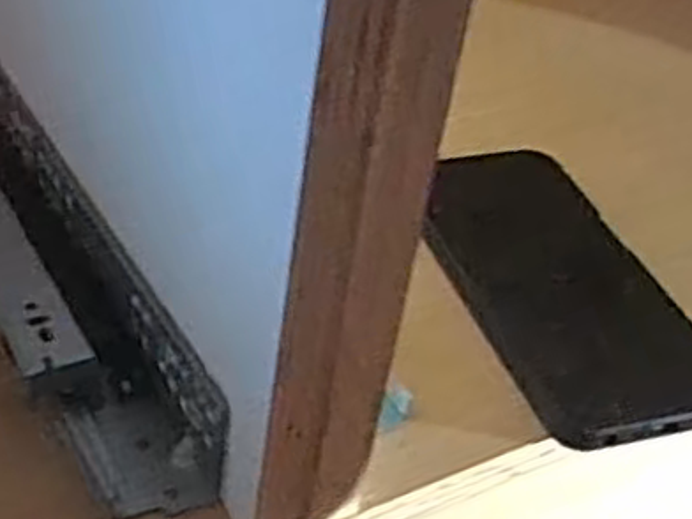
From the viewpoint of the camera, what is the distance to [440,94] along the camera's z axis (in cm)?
27.0

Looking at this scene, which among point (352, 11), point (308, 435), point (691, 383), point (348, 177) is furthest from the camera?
point (691, 383)

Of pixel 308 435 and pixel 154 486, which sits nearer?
pixel 308 435

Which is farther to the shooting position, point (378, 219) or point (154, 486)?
point (154, 486)

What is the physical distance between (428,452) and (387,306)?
97mm

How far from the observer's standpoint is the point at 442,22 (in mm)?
256

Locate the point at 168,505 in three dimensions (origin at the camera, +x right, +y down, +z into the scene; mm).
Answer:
(-59, 82, 365)

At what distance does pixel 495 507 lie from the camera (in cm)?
49.3

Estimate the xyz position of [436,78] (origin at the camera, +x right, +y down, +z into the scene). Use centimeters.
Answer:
(2.1, -4.3, 26.7)

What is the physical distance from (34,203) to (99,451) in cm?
12.6

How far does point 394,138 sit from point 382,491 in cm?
15.1

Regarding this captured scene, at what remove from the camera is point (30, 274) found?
403 mm

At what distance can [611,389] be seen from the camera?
412 millimetres

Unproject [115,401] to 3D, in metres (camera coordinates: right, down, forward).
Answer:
(-0.083, 0.051, 0.395)

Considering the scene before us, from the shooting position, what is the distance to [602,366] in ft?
1.371

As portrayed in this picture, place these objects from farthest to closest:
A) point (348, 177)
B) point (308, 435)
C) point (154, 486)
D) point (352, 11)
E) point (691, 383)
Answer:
point (691, 383), point (154, 486), point (308, 435), point (348, 177), point (352, 11)

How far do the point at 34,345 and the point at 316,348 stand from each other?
120mm

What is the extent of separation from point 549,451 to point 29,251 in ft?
0.683

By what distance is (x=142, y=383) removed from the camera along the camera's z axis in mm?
397

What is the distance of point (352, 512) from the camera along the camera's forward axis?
0.372m

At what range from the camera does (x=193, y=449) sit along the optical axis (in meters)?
0.375

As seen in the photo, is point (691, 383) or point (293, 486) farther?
point (691, 383)

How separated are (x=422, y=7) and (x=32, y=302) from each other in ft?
0.669
